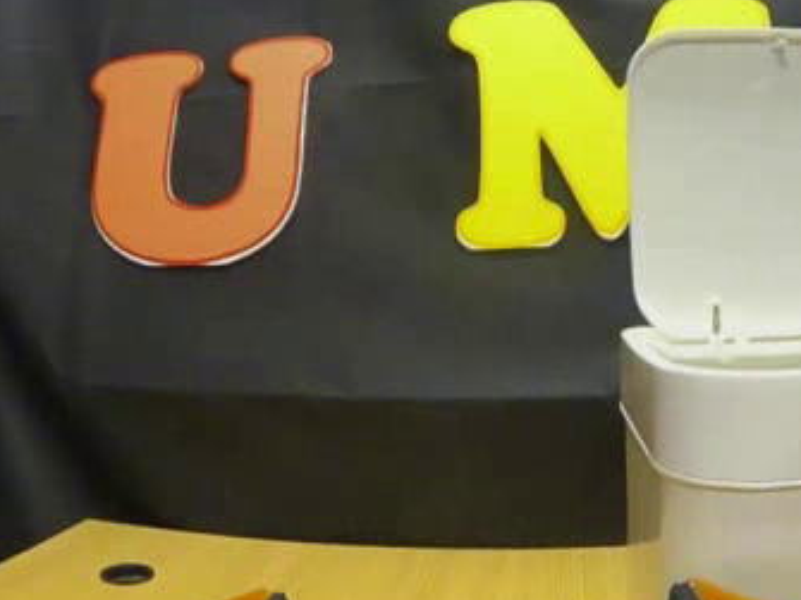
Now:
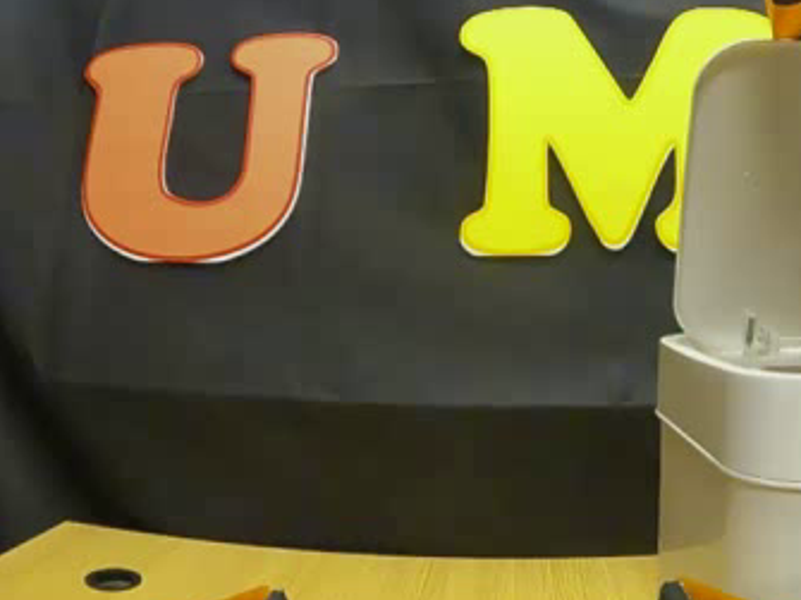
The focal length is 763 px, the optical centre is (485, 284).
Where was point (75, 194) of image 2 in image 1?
[85, 203]
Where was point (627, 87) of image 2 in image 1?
[616, 76]
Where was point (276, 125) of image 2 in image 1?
[275, 128]
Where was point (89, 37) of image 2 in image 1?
[93, 49]
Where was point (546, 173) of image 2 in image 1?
[539, 165]
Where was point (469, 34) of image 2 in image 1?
[458, 31]
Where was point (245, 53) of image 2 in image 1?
[242, 59]
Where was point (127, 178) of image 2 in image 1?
[134, 185]
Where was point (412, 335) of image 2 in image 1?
[414, 331]
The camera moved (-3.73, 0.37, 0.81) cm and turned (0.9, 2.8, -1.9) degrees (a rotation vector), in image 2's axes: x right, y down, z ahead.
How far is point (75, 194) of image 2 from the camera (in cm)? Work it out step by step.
Same point in image 1: (85, 203)
Lens distortion: too large to triangulate
Depth by eye ≈ 74.1 cm
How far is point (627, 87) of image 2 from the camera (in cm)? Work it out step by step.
Same point in image 1: (616, 76)
Lens distortion: too large to triangulate
Depth by eye ≈ 75.3 cm
